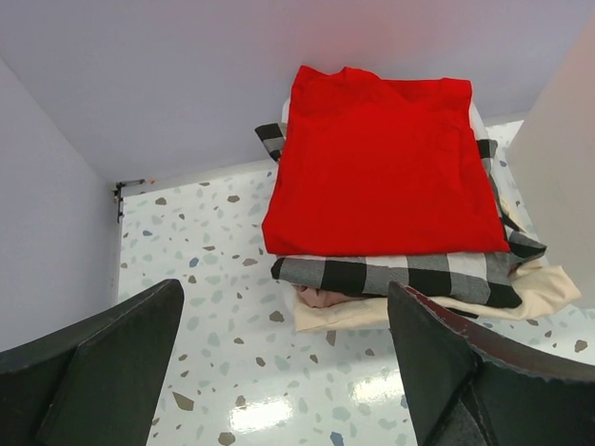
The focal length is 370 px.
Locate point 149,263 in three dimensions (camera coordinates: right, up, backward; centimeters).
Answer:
(-21.1, -5.9, -53.3)

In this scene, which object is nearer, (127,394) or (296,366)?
(127,394)

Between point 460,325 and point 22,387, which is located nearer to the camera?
point 22,387

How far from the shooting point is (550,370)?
61mm

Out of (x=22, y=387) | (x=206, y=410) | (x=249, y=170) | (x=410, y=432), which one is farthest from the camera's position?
(x=249, y=170)

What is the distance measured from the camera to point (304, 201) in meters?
0.41

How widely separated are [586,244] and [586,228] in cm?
1.9

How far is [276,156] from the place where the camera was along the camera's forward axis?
46.1 centimetres

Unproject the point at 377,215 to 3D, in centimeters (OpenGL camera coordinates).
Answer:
(8.3, 0.8, -38.6)

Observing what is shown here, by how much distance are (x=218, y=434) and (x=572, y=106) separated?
558 millimetres

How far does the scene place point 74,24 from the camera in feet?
1.36

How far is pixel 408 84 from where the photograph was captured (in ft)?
1.72

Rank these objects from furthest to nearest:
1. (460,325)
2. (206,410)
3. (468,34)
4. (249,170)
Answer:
1. (249,170)
2. (468,34)
3. (206,410)
4. (460,325)

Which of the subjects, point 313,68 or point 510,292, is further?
point 313,68

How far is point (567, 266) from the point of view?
452 millimetres

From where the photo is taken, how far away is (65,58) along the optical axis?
0.44m

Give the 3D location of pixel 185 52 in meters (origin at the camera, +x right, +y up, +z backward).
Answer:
(-0.140, 0.212, -0.464)

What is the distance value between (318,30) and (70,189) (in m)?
0.40

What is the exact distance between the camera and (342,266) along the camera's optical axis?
35.4 centimetres

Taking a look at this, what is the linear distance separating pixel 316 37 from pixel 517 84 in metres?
0.35

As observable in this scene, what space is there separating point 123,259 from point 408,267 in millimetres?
407

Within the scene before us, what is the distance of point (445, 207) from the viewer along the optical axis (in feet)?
1.23

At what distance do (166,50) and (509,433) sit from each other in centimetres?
50.8
